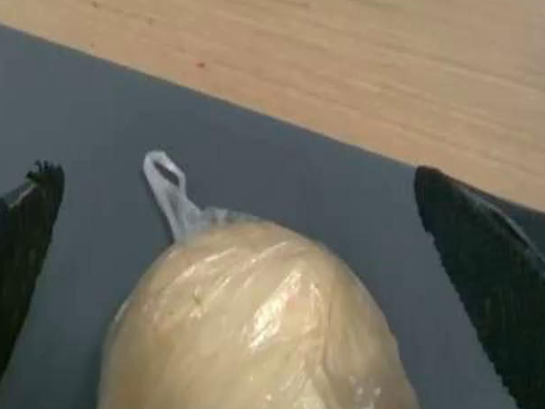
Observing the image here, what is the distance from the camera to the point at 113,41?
0.228 metres

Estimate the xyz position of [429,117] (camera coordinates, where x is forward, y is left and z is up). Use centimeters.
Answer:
(24.1, -8.1, 3.5)

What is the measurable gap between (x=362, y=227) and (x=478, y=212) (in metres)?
0.079

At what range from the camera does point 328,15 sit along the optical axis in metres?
0.287

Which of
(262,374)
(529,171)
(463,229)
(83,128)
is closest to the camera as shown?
(262,374)

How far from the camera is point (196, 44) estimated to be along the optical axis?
0.791 feet

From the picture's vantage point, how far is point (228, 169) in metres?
0.192

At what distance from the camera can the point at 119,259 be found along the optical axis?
0.156 m

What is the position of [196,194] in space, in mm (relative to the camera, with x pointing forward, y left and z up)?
(180, 32, 3)

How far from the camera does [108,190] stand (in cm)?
17.2

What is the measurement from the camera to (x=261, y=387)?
0.081 metres

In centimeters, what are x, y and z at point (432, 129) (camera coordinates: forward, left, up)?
(23.4, -8.0, 2.9)

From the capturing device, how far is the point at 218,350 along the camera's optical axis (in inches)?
3.23

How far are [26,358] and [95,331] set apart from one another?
2.2 cm

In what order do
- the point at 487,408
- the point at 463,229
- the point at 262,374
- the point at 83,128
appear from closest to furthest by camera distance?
1. the point at 262,374
2. the point at 463,229
3. the point at 487,408
4. the point at 83,128

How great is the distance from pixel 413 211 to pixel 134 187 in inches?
4.69

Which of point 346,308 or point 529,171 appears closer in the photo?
point 346,308

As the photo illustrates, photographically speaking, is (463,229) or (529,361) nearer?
(529,361)

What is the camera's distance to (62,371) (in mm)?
131

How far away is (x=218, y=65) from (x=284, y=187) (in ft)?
0.242

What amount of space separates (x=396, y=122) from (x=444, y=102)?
36mm

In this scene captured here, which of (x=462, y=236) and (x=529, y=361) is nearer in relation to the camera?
(x=529, y=361)

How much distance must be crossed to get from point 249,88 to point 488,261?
0.146m
